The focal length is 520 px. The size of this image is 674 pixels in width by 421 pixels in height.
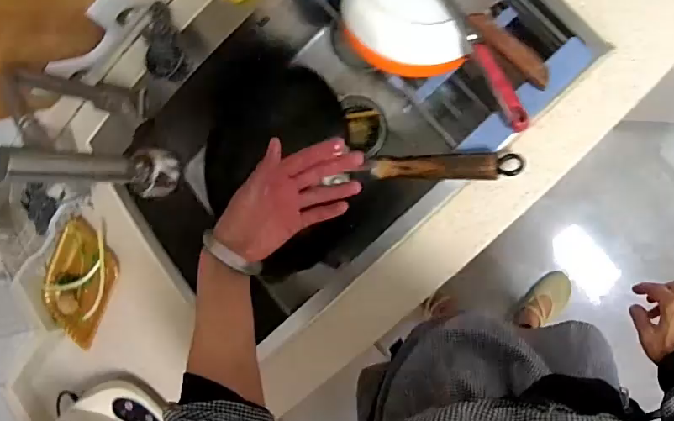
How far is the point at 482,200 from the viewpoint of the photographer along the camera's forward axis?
0.611m

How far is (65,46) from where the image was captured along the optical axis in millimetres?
616

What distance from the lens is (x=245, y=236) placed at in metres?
0.492

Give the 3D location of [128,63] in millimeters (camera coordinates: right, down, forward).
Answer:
(-335, -207, 739)

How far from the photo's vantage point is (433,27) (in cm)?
59.6

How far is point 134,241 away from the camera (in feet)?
2.466

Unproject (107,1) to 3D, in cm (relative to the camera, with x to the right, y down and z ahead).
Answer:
(-30.2, -23.8, 56.8)

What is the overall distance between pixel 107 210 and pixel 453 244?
532mm

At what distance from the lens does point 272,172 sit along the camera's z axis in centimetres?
49.1

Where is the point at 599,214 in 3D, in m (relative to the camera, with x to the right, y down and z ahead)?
(0.716, 0.028, 1.301)

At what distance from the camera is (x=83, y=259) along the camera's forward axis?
31.40 inches

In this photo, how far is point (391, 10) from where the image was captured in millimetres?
600

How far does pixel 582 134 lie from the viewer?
0.575m
